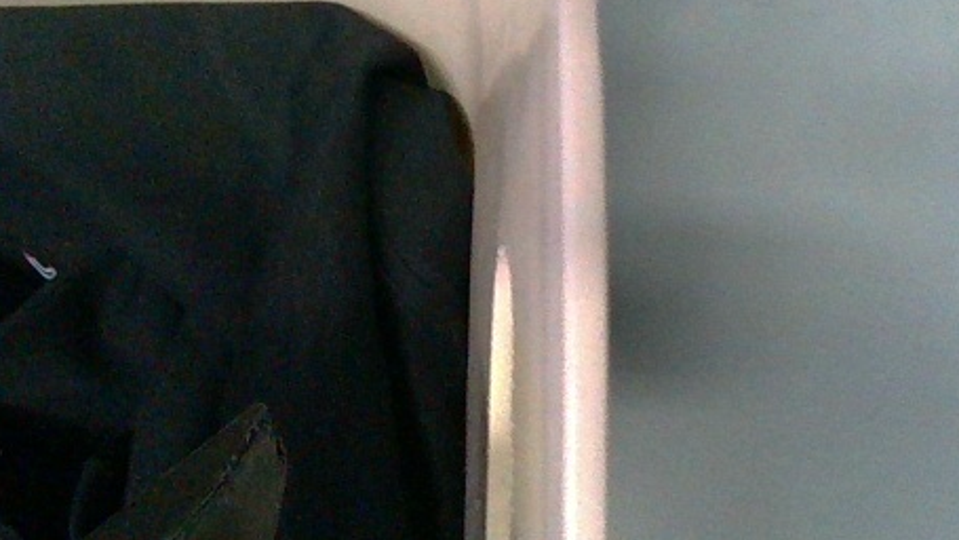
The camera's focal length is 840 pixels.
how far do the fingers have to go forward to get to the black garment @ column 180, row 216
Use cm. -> 9.4 centimeters.
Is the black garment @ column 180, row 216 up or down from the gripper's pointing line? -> Down.
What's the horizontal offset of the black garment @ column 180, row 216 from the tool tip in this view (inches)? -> Left by 3.6 inches.
